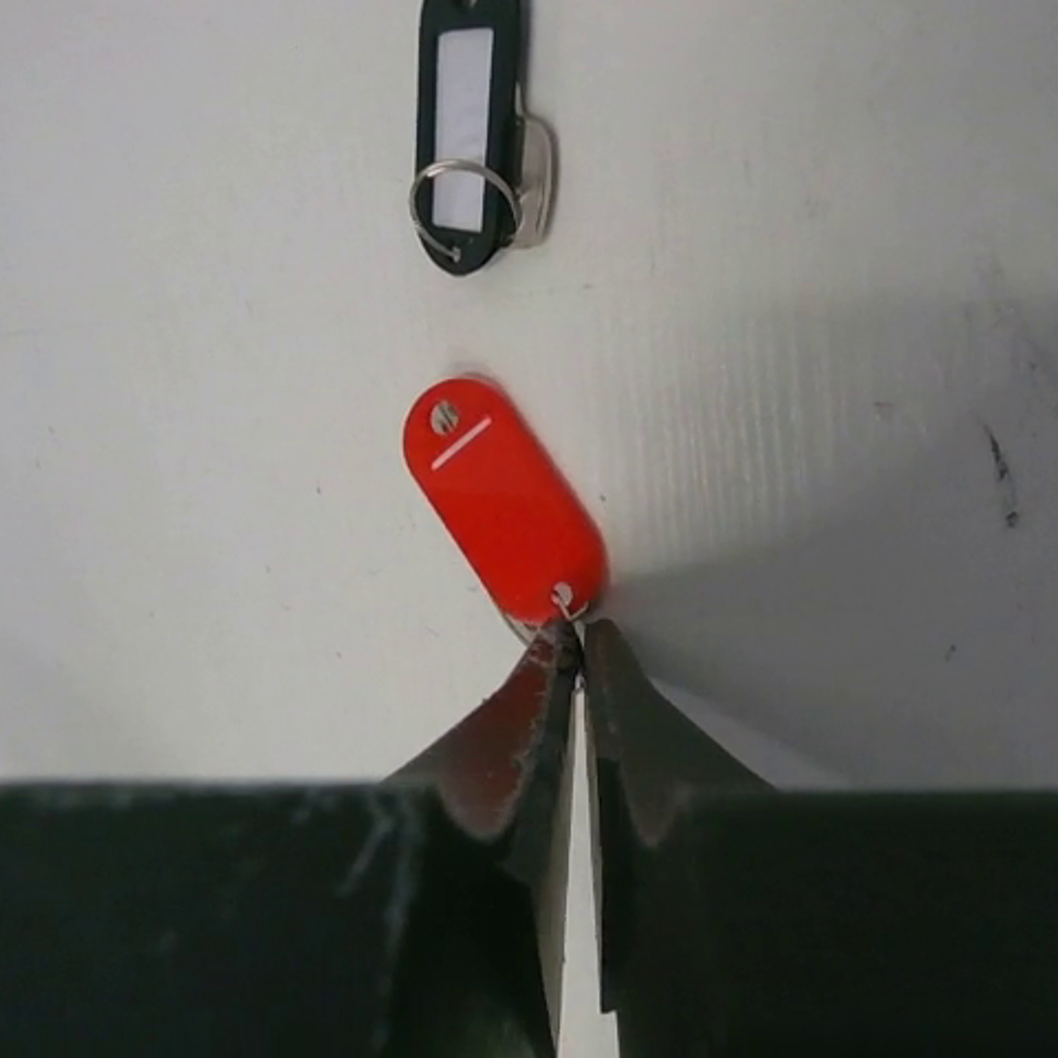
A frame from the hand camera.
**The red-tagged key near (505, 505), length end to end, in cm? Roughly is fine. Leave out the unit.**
5

